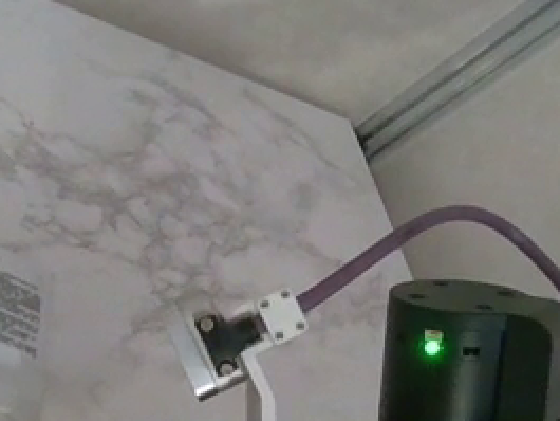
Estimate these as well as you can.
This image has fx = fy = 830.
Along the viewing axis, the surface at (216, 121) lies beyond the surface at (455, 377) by 37.0 cm.
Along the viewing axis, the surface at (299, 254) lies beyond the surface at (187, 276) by 12.4 cm.
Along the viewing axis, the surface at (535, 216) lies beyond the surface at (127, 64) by 18.9 cm.
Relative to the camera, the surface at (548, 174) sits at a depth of 82.6 cm.
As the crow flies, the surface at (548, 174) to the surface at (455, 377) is 54.6 cm.
